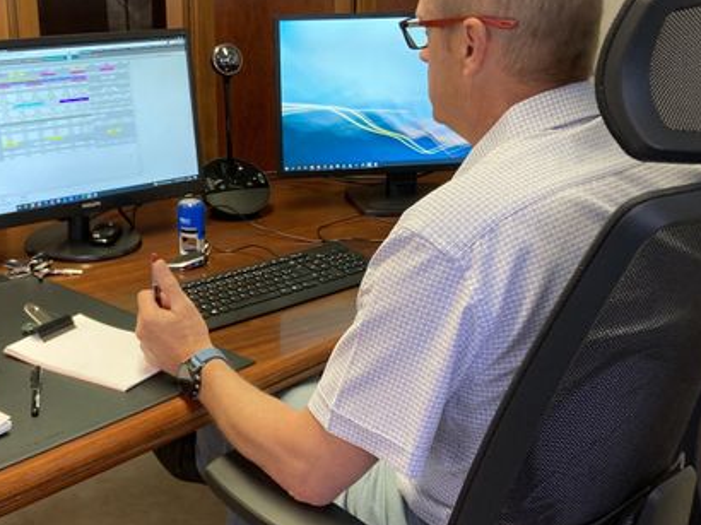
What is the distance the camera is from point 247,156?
2746 mm

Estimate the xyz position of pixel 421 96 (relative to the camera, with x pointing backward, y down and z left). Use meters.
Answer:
(-2.21, -0.36, -0.15)

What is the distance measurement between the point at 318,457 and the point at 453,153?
4.31ft

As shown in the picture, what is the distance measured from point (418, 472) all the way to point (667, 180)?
0.41 m

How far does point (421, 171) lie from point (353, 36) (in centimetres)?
35

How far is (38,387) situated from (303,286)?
548mm

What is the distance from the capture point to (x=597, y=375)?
96 centimetres

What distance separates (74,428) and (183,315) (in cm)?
24

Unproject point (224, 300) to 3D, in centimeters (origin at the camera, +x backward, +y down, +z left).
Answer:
(-163, 6, 21)

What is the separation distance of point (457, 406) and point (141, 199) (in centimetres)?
108

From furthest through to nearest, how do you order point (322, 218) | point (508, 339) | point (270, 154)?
point (270, 154), point (322, 218), point (508, 339)

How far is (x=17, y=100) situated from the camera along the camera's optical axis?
175 centimetres

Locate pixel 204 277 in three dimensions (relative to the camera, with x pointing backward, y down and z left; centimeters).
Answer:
(-172, 3, 25)

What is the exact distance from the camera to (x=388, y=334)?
1.02 metres

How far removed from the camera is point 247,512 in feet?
3.57

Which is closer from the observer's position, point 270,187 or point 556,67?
point 556,67

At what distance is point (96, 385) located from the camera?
134cm

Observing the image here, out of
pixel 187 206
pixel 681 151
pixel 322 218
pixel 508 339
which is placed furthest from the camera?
pixel 322 218

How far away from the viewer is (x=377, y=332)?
1034mm

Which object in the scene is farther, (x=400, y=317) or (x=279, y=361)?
(x=279, y=361)

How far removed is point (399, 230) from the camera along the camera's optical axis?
3.40ft

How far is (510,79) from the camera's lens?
1.19 m
